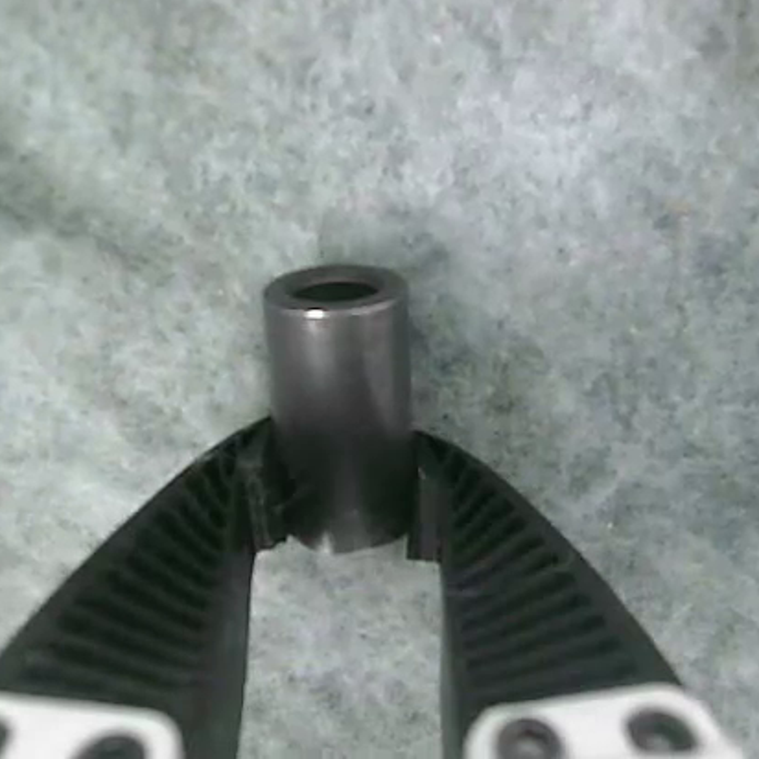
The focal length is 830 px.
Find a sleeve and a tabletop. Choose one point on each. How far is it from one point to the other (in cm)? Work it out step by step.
Sleeve: pixel (339, 371), depth ≈ 10.2 cm
Tabletop: pixel (686, 151), depth ≈ 11.5 cm
Offset in the image plane ≈ 5.6 cm
Depth offset = 11.5 − 10.2 = 1.3 cm
Distance = √(offset in the image plane² + depth offset²) = √(5.6² + 1.3²) = 5.7 cm
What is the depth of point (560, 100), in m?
0.11
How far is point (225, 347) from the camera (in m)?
0.12
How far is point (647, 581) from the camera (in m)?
0.13
